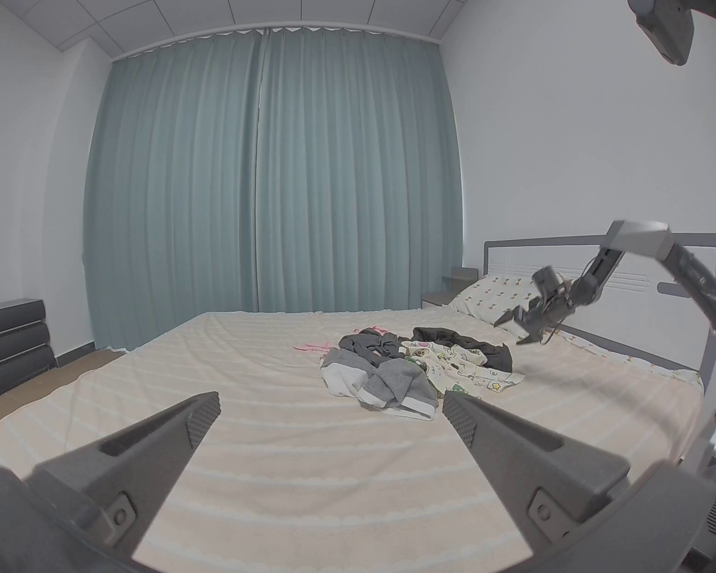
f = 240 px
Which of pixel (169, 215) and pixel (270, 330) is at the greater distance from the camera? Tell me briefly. That would be pixel (169, 215).
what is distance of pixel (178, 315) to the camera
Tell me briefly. Around 5 ft.
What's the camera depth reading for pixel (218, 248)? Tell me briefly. I'd estimate 5 ft.
